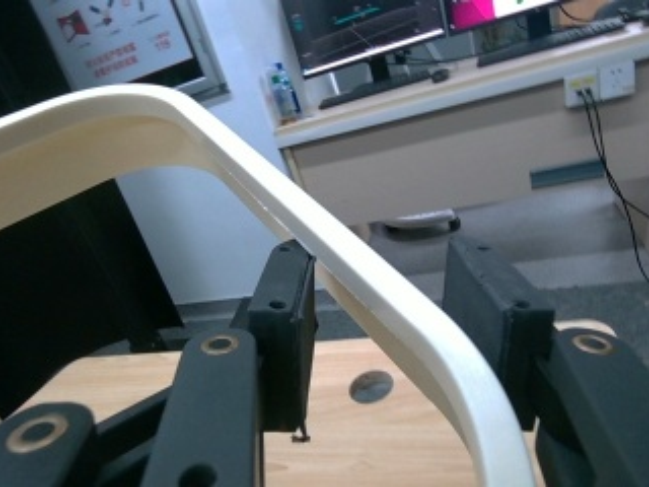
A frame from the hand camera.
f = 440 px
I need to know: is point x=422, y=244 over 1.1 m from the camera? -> Yes.
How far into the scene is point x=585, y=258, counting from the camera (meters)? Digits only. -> 1.53
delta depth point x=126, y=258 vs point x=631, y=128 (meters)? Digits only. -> 0.48
